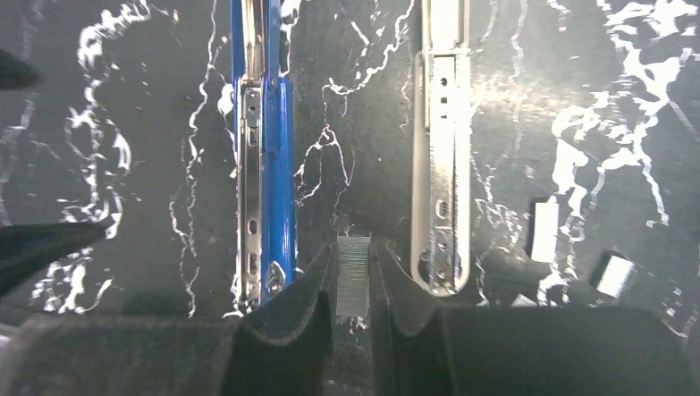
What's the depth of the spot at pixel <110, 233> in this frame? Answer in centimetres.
Estimated at 29.0 cm.
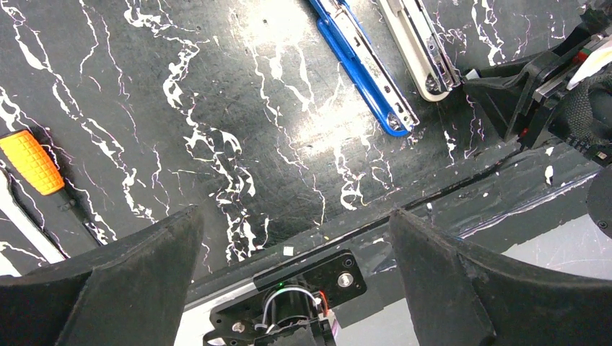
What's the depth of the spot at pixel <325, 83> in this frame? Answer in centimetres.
Estimated at 32.9 cm.
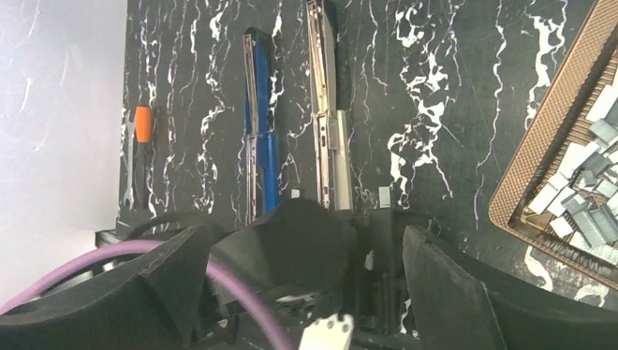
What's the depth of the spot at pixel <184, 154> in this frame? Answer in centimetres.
Estimated at 66.3 cm.
